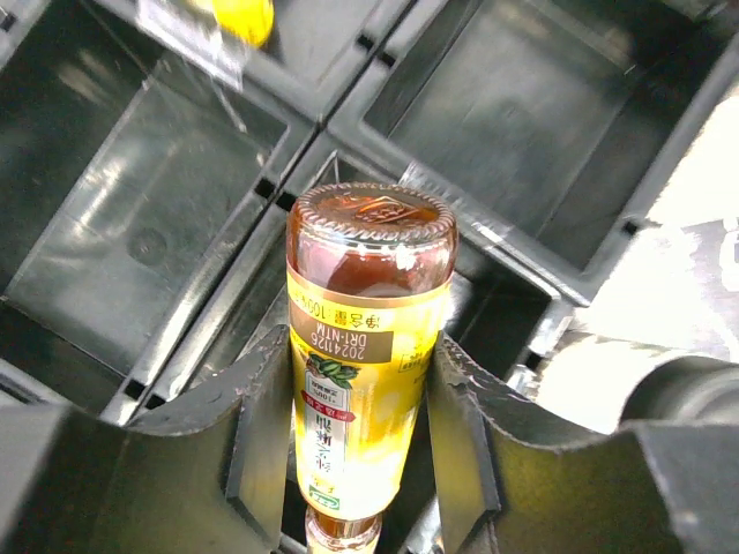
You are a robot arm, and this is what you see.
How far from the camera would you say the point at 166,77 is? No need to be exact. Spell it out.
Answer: two hundred forty-one millimetres
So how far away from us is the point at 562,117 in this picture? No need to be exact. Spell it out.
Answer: two hundred fifty millimetres
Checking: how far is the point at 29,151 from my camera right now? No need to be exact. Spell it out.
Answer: one hundred ninety-nine millimetres
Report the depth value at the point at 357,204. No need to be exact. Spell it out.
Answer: one hundred fifteen millimetres
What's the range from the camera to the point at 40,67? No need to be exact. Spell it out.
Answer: one hundred eighty millimetres
